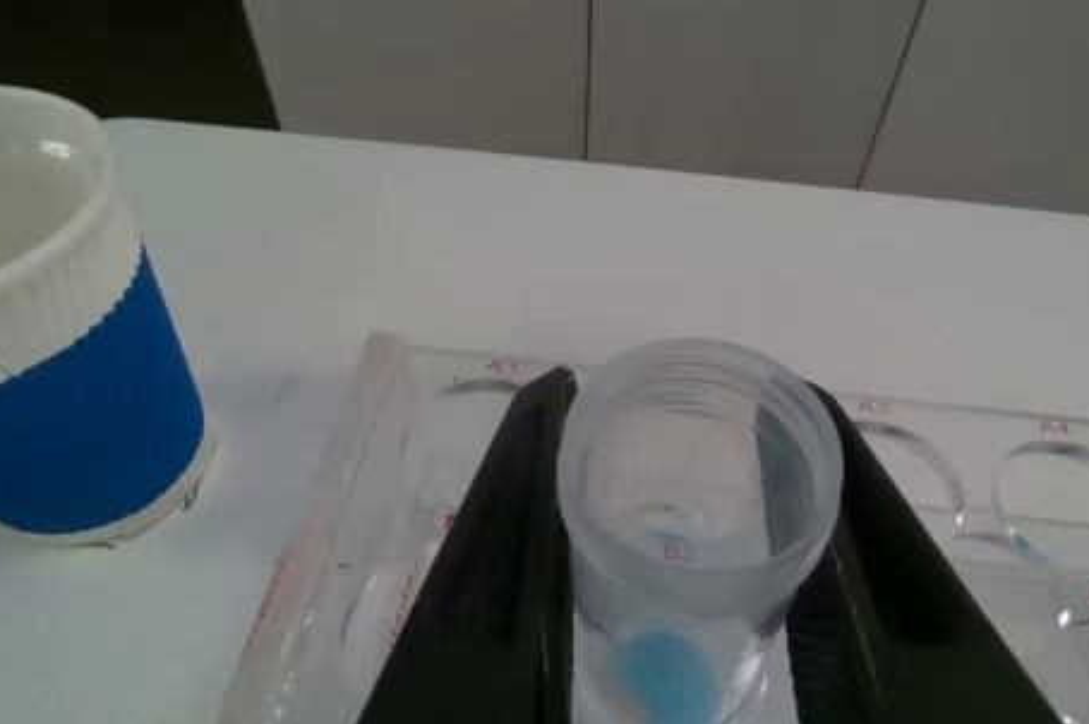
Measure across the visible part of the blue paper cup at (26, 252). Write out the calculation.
Actual span: about 10.3 cm
Opposite edges: (26, 92), (26, 533)
Span in the image = 533 - 92 = 441 px
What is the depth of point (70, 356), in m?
0.156
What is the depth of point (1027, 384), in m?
0.242
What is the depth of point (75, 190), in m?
0.163
